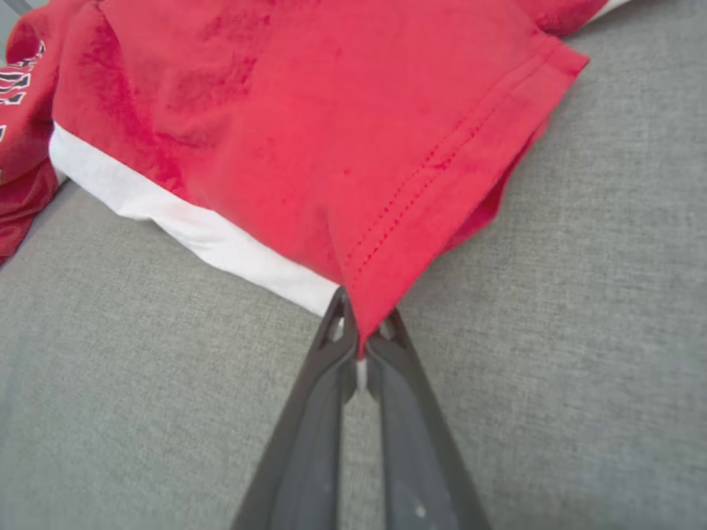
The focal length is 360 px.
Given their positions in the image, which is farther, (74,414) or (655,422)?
(74,414)

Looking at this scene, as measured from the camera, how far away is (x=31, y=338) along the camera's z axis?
0.748 ft

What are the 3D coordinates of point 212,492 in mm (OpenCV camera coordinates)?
(-54, 87, 136)

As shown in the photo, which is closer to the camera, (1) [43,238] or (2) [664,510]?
(2) [664,510]

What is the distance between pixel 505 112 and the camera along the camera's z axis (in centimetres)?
10.9

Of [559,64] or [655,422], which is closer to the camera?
[655,422]

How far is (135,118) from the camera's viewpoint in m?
0.186

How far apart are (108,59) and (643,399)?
0.267 meters

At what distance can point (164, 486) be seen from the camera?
0.481 ft

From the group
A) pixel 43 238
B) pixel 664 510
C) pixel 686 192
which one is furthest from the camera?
pixel 43 238

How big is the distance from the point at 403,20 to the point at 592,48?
0.083 meters

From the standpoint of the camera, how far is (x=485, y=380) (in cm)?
11.2

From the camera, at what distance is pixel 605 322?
0.348ft

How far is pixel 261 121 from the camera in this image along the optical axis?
5.86 inches

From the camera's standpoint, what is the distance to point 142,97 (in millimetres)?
182

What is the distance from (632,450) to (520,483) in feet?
0.097

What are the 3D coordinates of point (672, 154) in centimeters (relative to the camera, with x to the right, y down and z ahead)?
(10.5, -3.6, 11.7)

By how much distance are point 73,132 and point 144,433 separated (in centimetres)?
15.6

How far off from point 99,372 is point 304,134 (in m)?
0.165

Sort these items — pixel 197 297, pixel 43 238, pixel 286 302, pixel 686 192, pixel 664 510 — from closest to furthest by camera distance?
1. pixel 664 510
2. pixel 686 192
3. pixel 286 302
4. pixel 197 297
5. pixel 43 238

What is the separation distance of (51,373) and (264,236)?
0.577 ft

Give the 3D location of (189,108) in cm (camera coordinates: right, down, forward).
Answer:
(-7.8, -7.5, 17.0)

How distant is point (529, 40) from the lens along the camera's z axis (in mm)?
123
